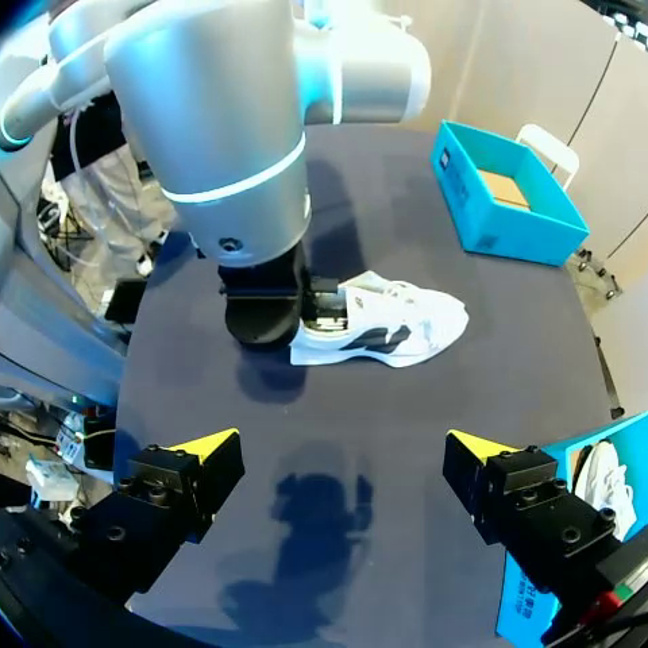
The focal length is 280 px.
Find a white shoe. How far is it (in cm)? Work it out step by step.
Position in the image: (398, 324)
Opposite edges: (378, 359), (380, 277)
Size in pixels = √((380 - 378)² + (359 - 277)²) = 82 px
Physical size ≈ 11.8 cm
Depth = focal length · physical size / size in pixels = 280 · 11.8 / 82 = 40.3 cm
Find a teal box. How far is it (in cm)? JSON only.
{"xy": [546, 232], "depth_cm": 46.0}
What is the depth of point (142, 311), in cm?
43.9
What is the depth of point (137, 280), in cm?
91.8
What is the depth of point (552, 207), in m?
0.547
